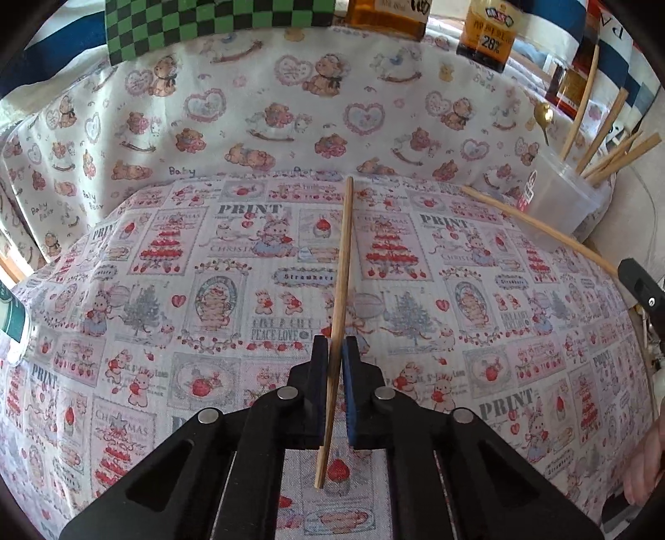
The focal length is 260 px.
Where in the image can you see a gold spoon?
[543, 113]

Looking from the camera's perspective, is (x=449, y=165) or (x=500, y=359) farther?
(x=449, y=165)

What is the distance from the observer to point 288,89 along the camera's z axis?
0.517 feet

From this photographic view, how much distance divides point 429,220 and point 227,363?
19.7cm

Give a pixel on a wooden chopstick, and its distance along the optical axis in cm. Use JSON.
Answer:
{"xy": [344, 257], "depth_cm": 16.6}

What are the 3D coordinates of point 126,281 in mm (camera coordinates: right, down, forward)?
(-153, 3, 145)

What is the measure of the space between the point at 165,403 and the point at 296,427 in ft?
0.311

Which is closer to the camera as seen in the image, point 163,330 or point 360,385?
point 360,385

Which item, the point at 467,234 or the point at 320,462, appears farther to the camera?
the point at 467,234

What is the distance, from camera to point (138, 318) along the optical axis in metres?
0.131

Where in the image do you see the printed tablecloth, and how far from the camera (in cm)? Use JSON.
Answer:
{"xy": [167, 290], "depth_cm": 14.7}

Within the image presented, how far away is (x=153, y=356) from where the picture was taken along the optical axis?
0.394 feet

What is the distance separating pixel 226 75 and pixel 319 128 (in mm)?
94

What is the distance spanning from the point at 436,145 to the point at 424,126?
0.088 ft

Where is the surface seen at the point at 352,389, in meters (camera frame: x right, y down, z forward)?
(0.007, 0.037, 0.080)

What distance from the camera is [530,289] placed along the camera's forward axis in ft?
0.603

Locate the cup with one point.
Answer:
[565, 203]

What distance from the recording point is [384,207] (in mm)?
217

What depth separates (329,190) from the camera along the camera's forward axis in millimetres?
224

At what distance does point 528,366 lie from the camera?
0.457ft

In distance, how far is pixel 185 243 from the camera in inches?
6.77
